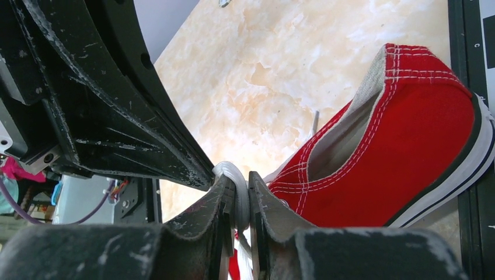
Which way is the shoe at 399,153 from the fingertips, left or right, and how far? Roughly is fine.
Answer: Best guess: 3 in to the right.
